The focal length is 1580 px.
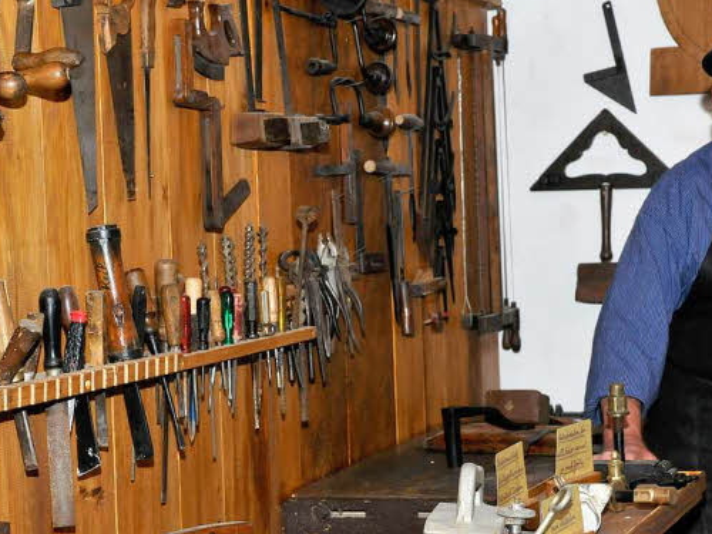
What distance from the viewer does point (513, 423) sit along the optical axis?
4019 millimetres

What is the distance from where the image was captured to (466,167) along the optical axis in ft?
17.9

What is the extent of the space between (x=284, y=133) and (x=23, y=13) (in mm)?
1053

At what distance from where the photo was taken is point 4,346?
110 inches

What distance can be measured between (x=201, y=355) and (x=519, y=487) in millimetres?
897

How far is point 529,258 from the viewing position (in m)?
5.92

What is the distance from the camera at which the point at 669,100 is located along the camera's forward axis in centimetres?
568

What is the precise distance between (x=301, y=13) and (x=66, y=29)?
1.14m

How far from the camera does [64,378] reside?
287 centimetres

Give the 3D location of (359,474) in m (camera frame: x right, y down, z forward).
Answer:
(0.01, 0.56, 4.25)

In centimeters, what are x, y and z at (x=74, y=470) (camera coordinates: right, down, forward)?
(-55, 40, 310)

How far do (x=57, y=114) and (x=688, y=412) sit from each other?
1885 mm

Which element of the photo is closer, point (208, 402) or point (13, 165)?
point (13, 165)

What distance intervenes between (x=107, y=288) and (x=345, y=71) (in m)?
1.57

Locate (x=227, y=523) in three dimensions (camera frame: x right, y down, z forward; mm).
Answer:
(-271, 539, 3316)

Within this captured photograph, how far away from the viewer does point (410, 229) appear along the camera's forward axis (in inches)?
197

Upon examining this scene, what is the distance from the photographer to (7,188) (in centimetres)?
290

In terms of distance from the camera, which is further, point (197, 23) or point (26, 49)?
point (197, 23)

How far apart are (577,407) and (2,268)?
11.1 feet

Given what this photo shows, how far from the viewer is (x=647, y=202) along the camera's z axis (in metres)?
4.09

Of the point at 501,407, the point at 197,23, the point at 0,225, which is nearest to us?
the point at 0,225

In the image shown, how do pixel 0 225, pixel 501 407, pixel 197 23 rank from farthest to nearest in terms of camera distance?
pixel 501 407 > pixel 197 23 > pixel 0 225
